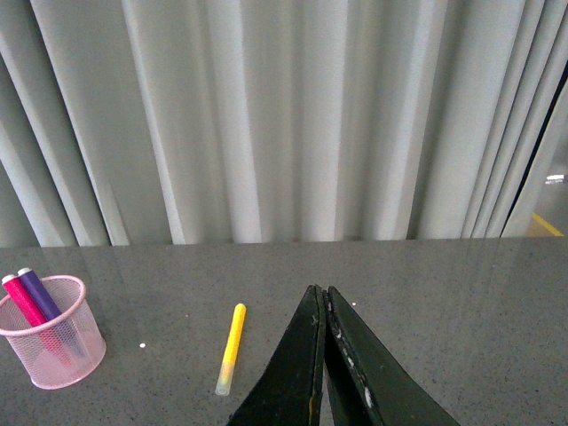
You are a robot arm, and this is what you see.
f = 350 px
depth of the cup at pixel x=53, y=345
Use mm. 364 mm
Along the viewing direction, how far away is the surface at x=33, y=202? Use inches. 24.1 in
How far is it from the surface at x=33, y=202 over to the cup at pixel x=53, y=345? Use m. 0.357 m
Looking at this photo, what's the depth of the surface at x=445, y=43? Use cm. 51.3 cm
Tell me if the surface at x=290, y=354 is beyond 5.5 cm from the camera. Yes
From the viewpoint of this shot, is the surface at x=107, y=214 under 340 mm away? No
